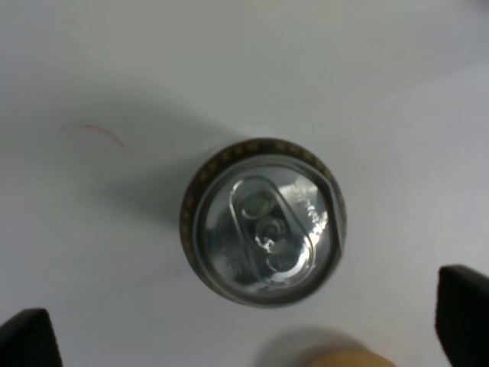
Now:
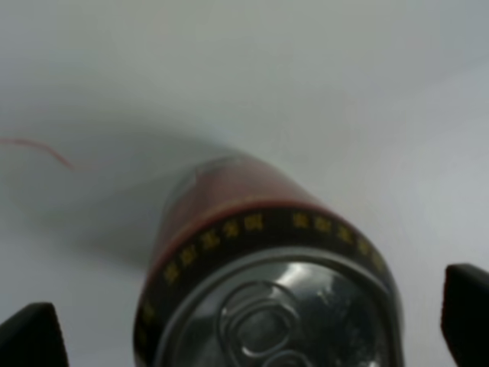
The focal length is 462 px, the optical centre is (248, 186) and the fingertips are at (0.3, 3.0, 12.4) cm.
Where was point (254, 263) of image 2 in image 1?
[253, 166]
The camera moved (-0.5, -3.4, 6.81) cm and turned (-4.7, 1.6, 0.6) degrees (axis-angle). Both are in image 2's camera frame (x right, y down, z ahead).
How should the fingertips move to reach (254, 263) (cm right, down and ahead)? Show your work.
In image 1: (253, 166)
Lens distortion: small
Corrected for the turn = (253, 166) rotated by (4.7, -1.6, -0.6) degrees = (240, 128)
Shift in y = 128 - 263 = -135 px
Pixels from centre = 128 - 186 = -58 px
Depth = (focal length * move down - pixels from centre * move ahead) / shift = (462 * (-3.4) - (-58) * 6.81) / (-135) = (-1570.8 - (-394.98)) / (-135) = -1175.82 / (-135) = 8.7 cm
Right of the camera = (x - centre x) * depth / focal length = (254 - 248) * 8.7 / 462 = 0.1 cm
Down from the camera = (y - centre y) * depth / focal length = (263 - 186) * 8.7 / 462 = 1.4 cm
Offset = (right, down, depth) - fingertips = (0.1, 1.4, 8.7) - (0.3, 3.0, 12.4) = (-0.2, -1.6, -3.7) cm
Between the fingers? no
